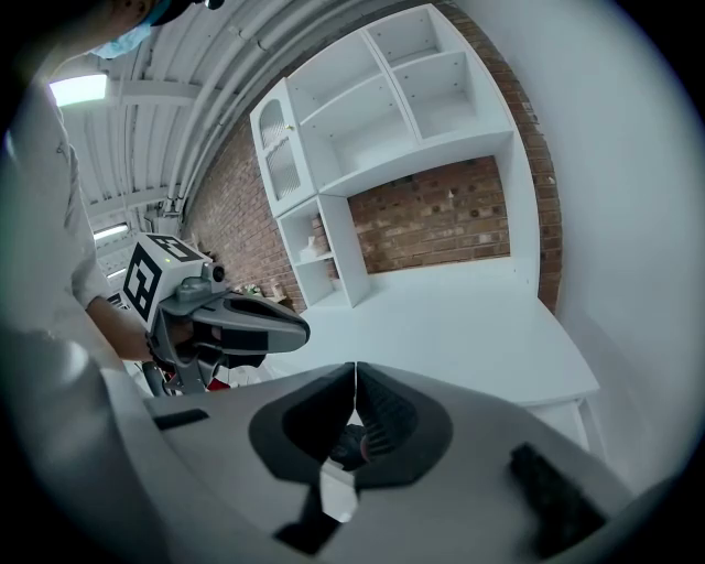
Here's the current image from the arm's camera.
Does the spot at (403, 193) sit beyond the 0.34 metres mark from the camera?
yes
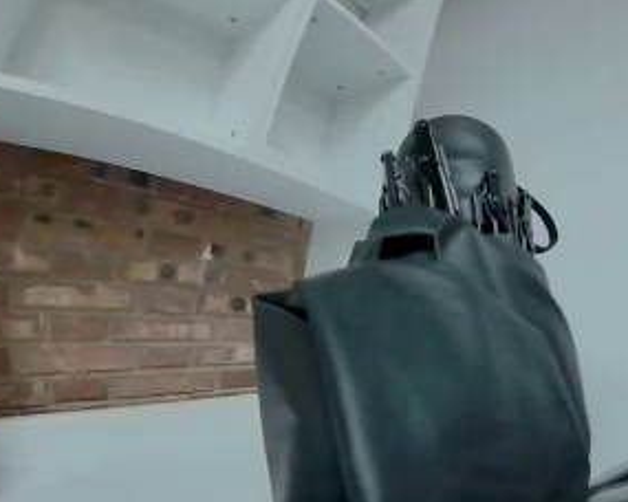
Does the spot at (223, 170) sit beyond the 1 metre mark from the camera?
no
